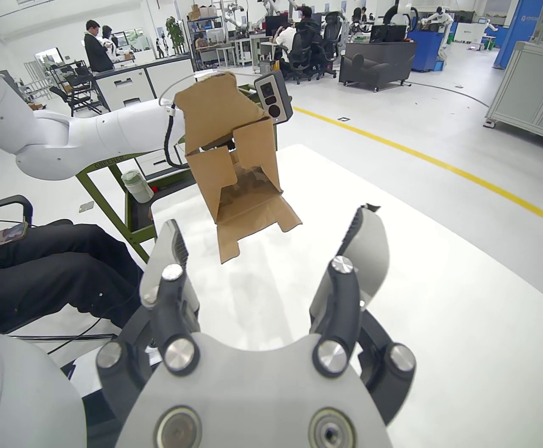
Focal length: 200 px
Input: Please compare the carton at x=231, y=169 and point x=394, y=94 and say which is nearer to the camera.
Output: carton at x=231, y=169
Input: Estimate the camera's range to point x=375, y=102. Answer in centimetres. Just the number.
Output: 301.2
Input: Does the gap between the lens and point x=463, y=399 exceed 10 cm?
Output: Yes
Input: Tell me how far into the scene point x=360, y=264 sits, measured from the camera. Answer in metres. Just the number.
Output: 0.081
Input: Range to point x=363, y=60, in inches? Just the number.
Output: 129.2
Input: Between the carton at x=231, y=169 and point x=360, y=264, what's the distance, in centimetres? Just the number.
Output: 13.8
